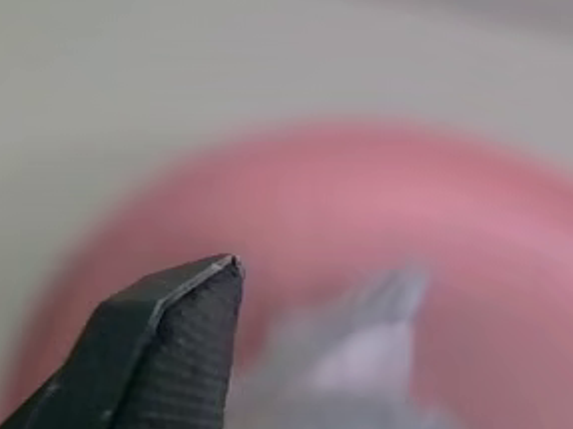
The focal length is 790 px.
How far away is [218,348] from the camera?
9.4cm

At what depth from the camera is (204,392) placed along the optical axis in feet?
0.29

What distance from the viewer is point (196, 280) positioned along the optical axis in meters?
0.09

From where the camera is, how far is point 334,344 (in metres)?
0.19

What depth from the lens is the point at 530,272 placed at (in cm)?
23.6

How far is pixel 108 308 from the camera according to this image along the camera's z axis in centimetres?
8.0
